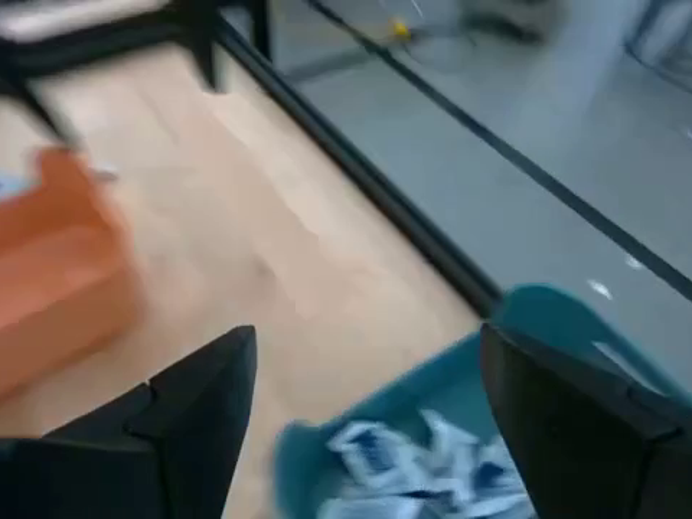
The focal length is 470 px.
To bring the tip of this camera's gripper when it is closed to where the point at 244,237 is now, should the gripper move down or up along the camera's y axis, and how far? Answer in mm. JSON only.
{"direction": "up", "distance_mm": 39}

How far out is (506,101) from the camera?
6.816 ft

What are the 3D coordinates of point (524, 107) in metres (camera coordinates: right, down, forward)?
(0.763, -0.655, 2.047)

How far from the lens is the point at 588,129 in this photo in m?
1.96

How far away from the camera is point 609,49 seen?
240.1 cm

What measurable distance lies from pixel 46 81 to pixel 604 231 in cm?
160.4

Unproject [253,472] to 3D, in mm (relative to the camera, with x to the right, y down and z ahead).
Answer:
(-56, 128, 273)

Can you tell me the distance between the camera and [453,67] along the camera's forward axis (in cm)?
226.0

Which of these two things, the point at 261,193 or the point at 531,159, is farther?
the point at 531,159

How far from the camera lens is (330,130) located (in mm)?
469

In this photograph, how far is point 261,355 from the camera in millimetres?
321

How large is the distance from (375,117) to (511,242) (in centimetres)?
81.2

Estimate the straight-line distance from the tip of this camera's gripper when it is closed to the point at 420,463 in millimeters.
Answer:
199

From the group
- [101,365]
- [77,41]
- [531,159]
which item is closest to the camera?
[101,365]

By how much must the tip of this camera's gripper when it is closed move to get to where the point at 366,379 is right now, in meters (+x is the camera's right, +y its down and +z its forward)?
(0.010, 0.061, 0.204)

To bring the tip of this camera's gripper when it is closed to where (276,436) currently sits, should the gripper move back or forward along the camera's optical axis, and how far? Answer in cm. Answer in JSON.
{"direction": "forward", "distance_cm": 17.8}

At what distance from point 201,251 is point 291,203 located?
0.09 metres

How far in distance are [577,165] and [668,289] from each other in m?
0.59

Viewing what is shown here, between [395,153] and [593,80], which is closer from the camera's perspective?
[395,153]

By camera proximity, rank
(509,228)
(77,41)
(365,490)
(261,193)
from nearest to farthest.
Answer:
(365,490)
(261,193)
(77,41)
(509,228)

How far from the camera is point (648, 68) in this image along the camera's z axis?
7.525 feet

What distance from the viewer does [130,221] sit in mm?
397

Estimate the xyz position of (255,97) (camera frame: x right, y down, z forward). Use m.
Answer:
(-0.103, -0.185, 0.524)

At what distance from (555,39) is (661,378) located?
105.34 inches

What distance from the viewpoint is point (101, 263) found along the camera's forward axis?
0.36m

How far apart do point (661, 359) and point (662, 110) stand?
1.31m

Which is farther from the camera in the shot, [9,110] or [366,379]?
[9,110]
